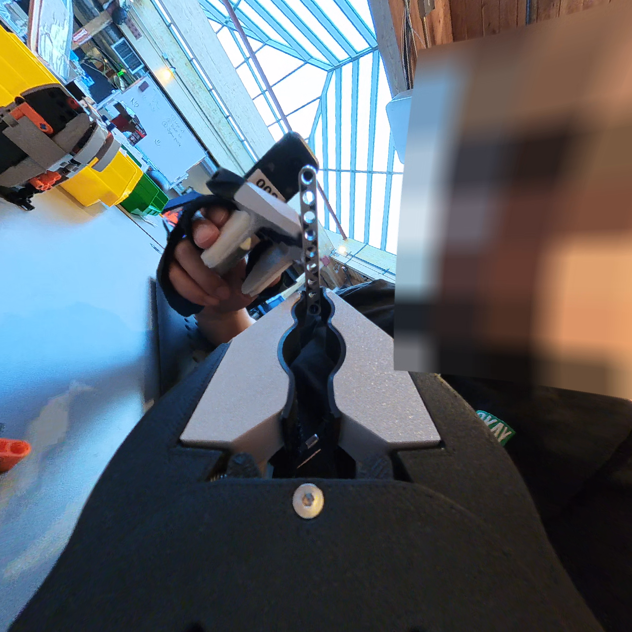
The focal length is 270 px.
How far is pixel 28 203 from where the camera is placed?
26.7 cm

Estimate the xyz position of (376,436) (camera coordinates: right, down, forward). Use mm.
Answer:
(15, 30, 65)

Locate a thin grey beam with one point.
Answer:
[309,219]

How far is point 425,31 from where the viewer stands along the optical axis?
209.8 cm

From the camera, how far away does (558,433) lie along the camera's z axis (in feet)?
0.85

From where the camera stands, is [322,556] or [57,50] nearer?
[322,556]

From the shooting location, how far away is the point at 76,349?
18.3cm

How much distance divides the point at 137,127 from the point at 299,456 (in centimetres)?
234.2

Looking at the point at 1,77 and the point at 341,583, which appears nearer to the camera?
the point at 341,583

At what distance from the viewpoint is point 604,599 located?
0.629ft

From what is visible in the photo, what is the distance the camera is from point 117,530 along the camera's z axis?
0.05 meters

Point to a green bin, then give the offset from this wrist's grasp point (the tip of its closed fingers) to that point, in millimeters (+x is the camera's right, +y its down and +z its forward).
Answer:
(143,198), offset (-474, -309, 577)

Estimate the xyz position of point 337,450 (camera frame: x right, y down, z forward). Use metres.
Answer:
(0.022, 0.142, 0.280)

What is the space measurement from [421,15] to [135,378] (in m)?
3.12

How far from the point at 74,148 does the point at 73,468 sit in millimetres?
295

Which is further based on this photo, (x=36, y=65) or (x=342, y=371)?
(x=36, y=65)

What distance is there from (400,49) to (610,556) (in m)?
3.02

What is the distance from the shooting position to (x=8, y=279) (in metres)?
0.18

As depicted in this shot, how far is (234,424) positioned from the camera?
0.07 meters
